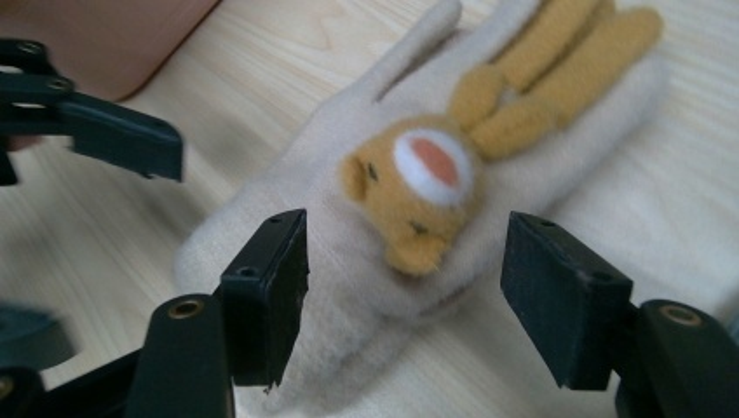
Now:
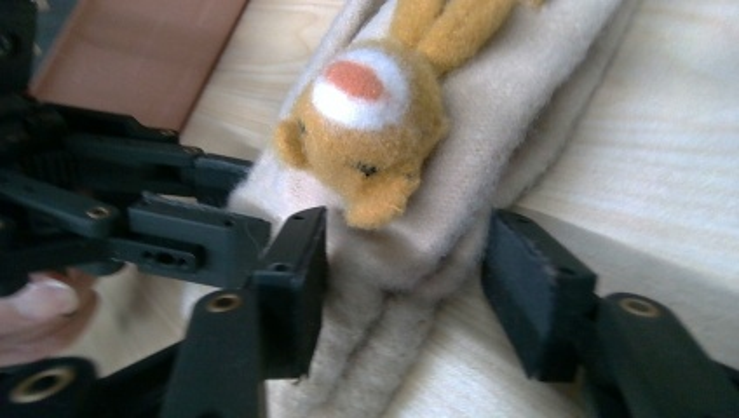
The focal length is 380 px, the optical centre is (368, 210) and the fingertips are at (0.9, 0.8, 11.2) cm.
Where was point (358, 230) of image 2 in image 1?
[392, 269]
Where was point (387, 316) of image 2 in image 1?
[376, 331]
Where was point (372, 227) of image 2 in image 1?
[410, 274]
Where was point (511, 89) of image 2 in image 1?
[527, 193]
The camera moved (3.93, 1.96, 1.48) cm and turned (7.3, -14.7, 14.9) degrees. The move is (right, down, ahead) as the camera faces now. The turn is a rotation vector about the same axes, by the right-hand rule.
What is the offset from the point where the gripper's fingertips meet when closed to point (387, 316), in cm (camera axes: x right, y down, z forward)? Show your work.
Match in image 1: (376, 331)
Lens distortion: small
Without the rotation = (376, 331) rotated by (-7.3, 14.7, -14.9) degrees = (520, 374)
Shift in x = 520 - 387 = 133 px
Pixels from centre = 520 - 368 = 152 px
Depth = (focal length * move right - pixels from centre * move ahead) / shift = (380 * 3.93 - 152 * 1.48) / 133 = (1493.4 - 224.96) / 133 = 1268.44 / 133 = 9.5 cm
Right of the camera = (x - centre x) * depth / focal length = (387 - 368) * 9.5 / 380 = 0.5 cm
Down from the camera = (y - centre y) * depth / focal length = (316 - 210) * 9.5 / 380 = 2.6 cm
Offset = (right, down, depth) - fingertips = (0.5, 2.6, 9.5) - (0.9, 0.8, 11.2) = (-0.4, 1.8, -1.7) cm
Between the fingers? maybe
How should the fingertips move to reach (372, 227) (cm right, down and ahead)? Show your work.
Match in image 1: (410, 274)
Lens distortion: small
Without the rotation = (410, 274) rotated by (-7.3, 14.7, -14.9) degrees = (540, 303)
Shift in x = 540 - 372 = 168 px
Pixels from centre = 540 - 368 = 172 px
Depth = (focal length * move right - pixels from centre * move ahead) / shift = (380 * 3.93 - 172 * 1.48) / 168 = (1493.4 - 254.56) / 168 = 1238.84 / 168 = 7.4 cm
Right of the camera = (x - centre x) * depth / focal length = (372 - 368) * 7.4 / 380 = 0.1 cm
Down from the camera = (y - centre y) * depth / focal length = (227 - 210) * 7.4 / 380 = 0.3 cm
Offset = (right, down, depth) - fingertips = (0.1, 0.3, 7.4) - (0.9, 0.8, 11.2) = (-0.8, -0.5, -3.8) cm
Between the fingers? maybe
